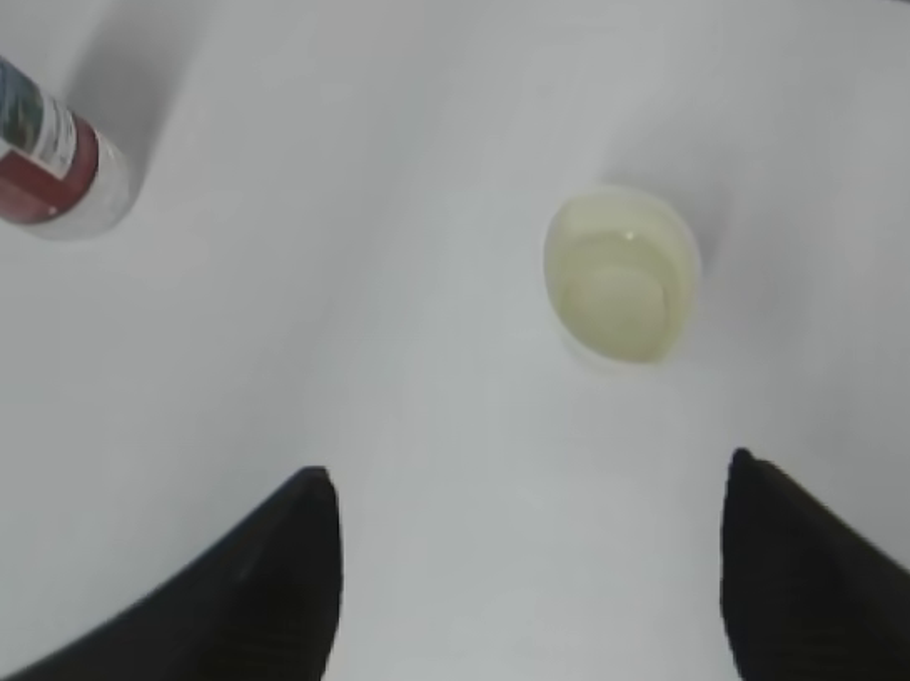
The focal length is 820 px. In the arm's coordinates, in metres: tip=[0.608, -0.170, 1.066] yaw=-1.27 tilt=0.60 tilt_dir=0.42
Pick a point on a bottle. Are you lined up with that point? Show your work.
Bottle: at (64, 176)
Where the gripper would land if lowered straight down: (570, 493)
Gap right in the image ~ -0.240 m
Gap up in the image ~ 0.155 m
Image right, in the arm's axes = (cos(yaw), sin(yaw)) = (cos(-1.27), sin(-1.27)) = (0.296, -0.955)
Image up, in the arm's axes = (-sin(yaw), cos(yaw)) = (0.955, 0.296)
Move = gap right * image right + gap up * image up = -0.240 * (0.296, -0.955) + 0.155 * (0.955, 0.296) = (0.077, 0.275) m
New position = tip + move = (0.608, -0.170) + (0.077, 0.275) = (0.685, 0.105) m
Length of the move = sqrt(0.077**2 + 0.275**2) = 0.286 m
Lined up (within 0.02 m)? 0.286 >= 0.02, so no
